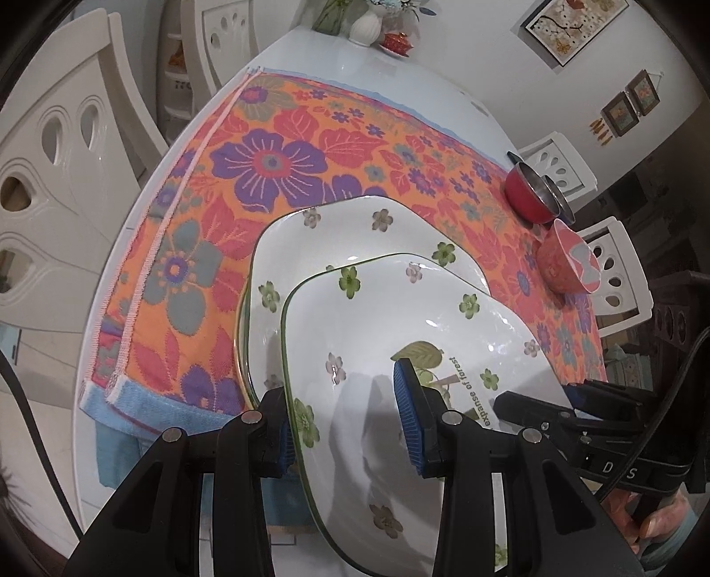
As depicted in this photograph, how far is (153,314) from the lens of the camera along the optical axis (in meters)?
0.138

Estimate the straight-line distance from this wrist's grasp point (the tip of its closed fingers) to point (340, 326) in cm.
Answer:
2.2

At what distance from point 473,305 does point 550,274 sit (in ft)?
0.892

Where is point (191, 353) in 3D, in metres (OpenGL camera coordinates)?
(-0.096, -0.034, -0.141)

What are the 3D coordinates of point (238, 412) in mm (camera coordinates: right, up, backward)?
(-67, -68, -140)

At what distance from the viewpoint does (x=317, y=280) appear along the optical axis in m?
0.130

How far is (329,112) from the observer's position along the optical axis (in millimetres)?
306

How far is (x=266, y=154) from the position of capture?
0.229 metres

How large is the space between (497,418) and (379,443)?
0.085 metres

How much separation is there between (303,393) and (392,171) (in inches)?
10.81

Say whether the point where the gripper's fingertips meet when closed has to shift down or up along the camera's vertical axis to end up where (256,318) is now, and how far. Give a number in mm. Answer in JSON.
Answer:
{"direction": "up", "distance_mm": 24}

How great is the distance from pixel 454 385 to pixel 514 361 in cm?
5.9

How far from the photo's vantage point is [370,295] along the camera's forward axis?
156 mm

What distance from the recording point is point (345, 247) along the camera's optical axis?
7.31 inches

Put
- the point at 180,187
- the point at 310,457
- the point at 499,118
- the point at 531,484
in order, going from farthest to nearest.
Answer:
the point at 499,118
the point at 180,187
the point at 310,457
the point at 531,484

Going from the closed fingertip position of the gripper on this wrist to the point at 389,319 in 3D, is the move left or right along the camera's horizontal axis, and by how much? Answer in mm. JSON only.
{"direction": "right", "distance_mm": 23}

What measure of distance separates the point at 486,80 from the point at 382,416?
1.230 m

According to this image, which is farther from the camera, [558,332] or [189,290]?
[558,332]

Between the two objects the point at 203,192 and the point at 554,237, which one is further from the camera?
the point at 554,237

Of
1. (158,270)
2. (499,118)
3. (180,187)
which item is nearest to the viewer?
(158,270)

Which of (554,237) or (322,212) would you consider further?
(554,237)

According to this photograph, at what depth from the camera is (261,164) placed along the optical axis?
0.221 metres

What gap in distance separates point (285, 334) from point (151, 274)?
119mm

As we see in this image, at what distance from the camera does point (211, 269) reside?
0.168 metres

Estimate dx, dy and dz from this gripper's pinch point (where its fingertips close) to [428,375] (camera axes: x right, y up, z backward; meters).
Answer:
(0.045, -0.012, -0.022)

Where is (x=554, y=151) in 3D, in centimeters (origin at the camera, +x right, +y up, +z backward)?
(81.7, 58.8, -75.7)

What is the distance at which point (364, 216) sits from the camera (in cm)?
19.1
